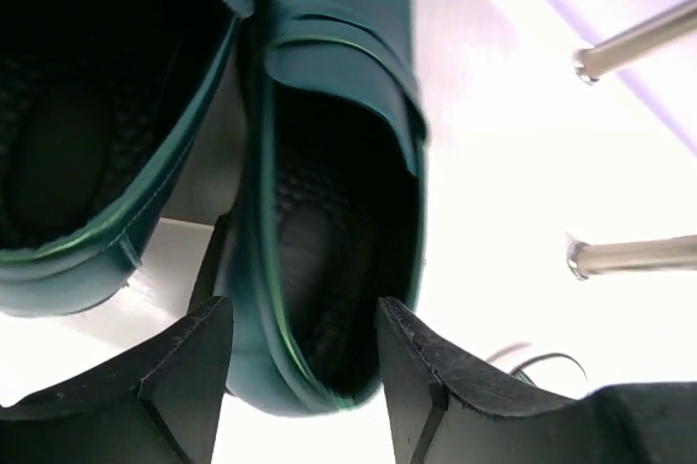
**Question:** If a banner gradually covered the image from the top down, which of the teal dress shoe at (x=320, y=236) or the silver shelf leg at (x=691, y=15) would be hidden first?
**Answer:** The silver shelf leg

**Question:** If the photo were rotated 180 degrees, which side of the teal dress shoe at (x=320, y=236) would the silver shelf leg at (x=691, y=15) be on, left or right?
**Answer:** Left

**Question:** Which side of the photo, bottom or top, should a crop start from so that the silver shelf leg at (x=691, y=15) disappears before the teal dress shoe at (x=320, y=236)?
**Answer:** Top

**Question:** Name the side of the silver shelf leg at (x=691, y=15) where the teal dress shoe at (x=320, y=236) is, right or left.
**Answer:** Left

